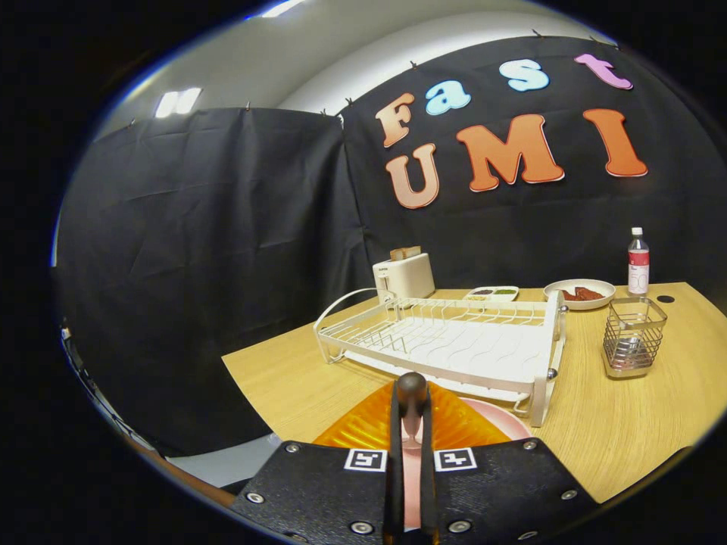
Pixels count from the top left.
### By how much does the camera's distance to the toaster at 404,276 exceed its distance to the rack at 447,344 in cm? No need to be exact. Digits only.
27

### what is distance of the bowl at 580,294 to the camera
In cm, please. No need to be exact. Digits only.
43

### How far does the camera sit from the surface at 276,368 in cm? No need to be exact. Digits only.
47

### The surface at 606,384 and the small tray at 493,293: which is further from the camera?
small tray at 493,293

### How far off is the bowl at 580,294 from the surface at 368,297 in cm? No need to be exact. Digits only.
92

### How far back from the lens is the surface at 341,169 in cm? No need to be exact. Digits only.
121

